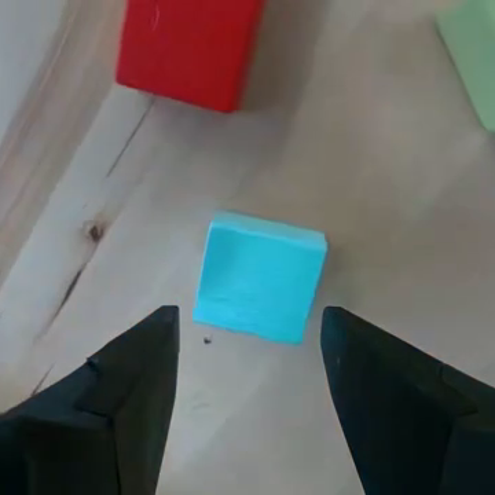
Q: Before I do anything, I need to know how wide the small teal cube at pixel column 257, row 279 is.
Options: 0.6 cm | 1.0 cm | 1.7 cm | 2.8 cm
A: 2.8 cm
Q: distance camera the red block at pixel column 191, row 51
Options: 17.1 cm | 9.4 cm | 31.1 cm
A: 9.4 cm
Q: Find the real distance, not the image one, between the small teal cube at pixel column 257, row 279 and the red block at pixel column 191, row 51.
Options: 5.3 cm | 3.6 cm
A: 5.3 cm
